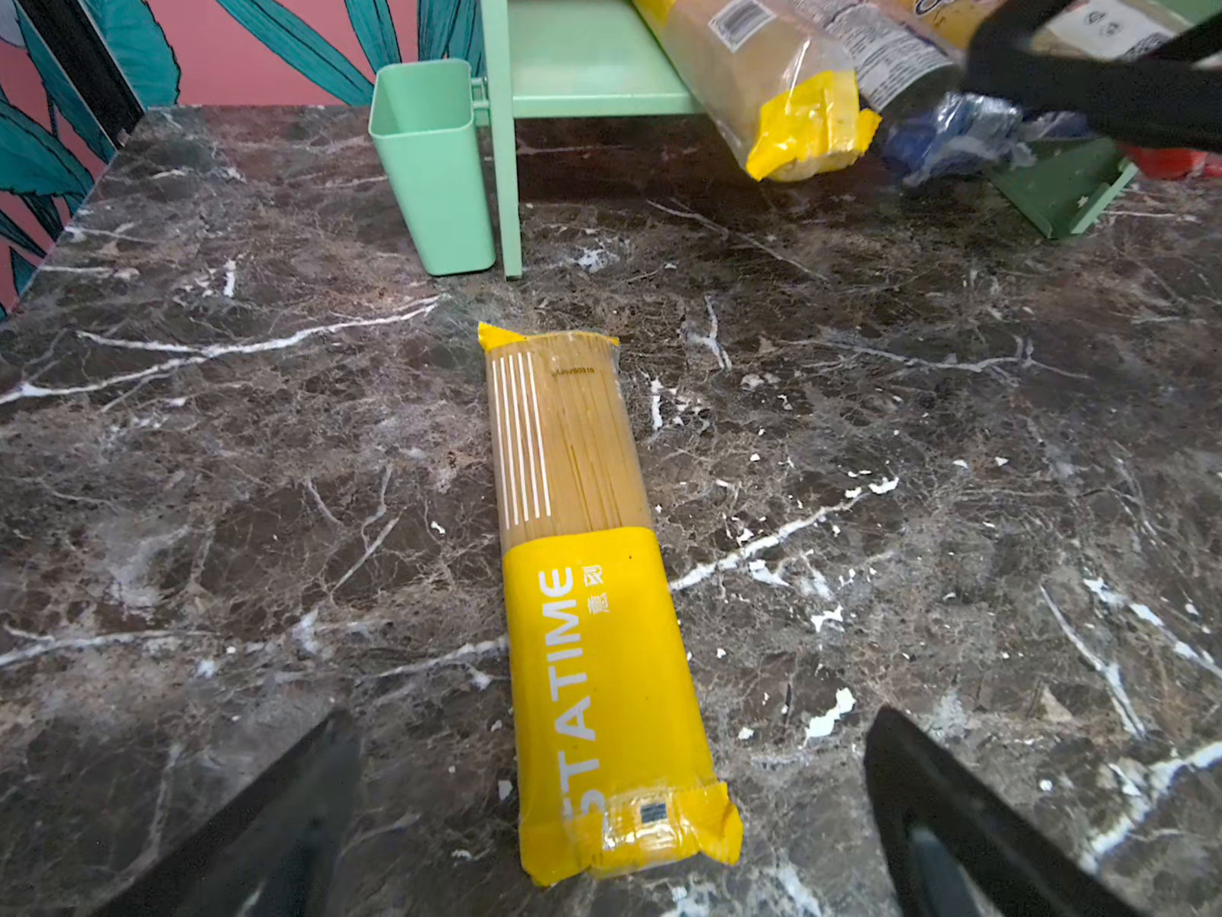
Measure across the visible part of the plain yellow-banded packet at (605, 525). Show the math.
Actual span ≈ 25.3 cm
Endpoints: (591, 334), (633, 870)
Span in pixels = √((633 − 591)² + (870 − 334)²) = 538 px
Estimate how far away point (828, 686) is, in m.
0.249
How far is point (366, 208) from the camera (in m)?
0.432
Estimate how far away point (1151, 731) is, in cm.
24.8
